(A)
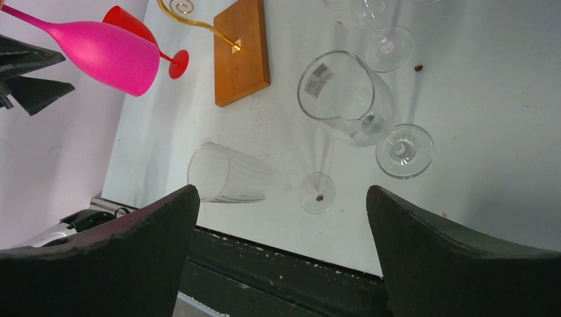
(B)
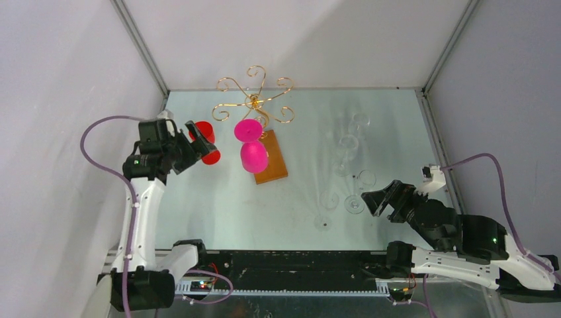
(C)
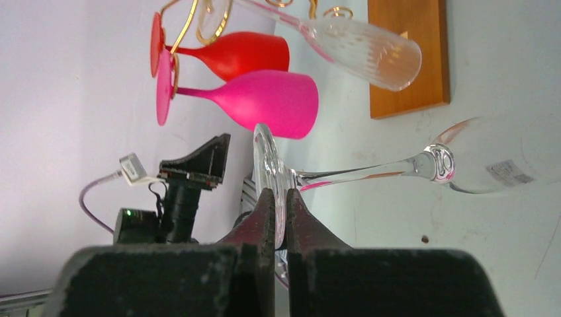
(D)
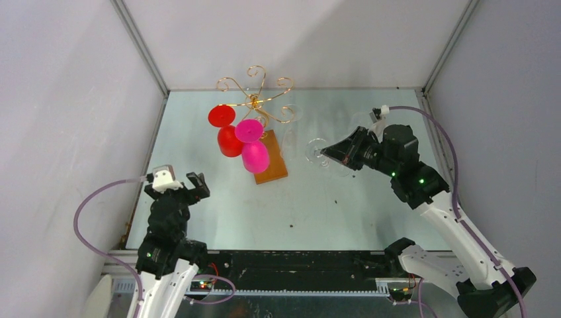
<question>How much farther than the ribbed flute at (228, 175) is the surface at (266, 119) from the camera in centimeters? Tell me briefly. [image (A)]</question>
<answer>Close to 26.0 cm.</answer>
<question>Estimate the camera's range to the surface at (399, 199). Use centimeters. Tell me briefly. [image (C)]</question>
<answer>About 43.5 cm.</answer>
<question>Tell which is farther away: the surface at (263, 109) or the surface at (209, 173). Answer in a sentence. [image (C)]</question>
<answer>The surface at (209, 173) is farther.</answer>
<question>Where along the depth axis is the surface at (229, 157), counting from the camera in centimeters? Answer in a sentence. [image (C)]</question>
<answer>Its depth is about 86.6 cm.</answer>
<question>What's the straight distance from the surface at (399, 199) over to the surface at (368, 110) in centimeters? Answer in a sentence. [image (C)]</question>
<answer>I get 16.2 cm.</answer>
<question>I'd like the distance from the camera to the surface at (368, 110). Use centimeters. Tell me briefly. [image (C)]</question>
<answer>Close to 49.6 cm.</answer>
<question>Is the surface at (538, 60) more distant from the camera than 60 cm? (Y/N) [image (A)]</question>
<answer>N</answer>
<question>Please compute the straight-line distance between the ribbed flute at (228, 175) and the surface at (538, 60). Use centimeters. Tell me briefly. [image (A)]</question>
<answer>Approximately 34.3 cm.</answer>
